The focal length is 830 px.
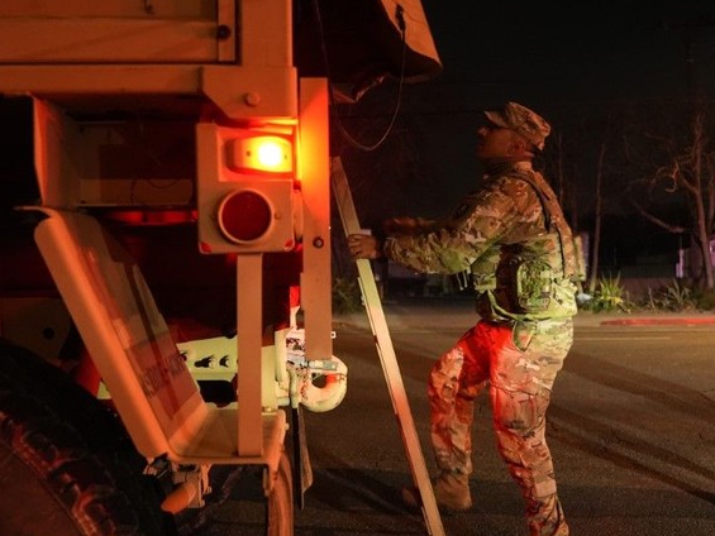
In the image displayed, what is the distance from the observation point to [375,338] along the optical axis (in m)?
3.72

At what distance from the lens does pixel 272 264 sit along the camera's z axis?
3.37 metres

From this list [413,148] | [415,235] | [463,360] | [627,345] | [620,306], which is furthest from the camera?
[413,148]

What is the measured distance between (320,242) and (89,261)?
2.03ft

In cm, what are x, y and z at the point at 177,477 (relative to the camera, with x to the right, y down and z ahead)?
(-48, 56, 220)

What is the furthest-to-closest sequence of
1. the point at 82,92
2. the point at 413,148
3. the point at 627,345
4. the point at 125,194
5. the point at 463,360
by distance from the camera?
the point at 413,148 > the point at 627,345 > the point at 463,360 > the point at 125,194 > the point at 82,92

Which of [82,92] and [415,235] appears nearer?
[82,92]

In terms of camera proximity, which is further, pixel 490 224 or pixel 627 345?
pixel 627 345

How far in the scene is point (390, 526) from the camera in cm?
431

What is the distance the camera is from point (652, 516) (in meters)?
4.49

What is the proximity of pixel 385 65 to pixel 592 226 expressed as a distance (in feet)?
142

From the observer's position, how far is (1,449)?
1.82 metres

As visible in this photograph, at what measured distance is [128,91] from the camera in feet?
6.29

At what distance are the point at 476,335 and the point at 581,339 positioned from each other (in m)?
10.7

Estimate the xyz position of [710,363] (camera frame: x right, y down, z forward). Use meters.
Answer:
(4.59, 1.24, 10.79)

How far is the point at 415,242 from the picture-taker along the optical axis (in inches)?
138

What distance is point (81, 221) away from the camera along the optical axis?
6.94 feet

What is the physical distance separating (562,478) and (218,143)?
4.05 metres

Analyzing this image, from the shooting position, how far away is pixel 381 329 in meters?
3.65

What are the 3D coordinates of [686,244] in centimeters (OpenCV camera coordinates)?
(1658, -118, 4189)

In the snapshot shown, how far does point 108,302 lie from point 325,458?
399cm

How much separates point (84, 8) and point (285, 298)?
1.91 m

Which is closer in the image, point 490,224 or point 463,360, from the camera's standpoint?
point 490,224
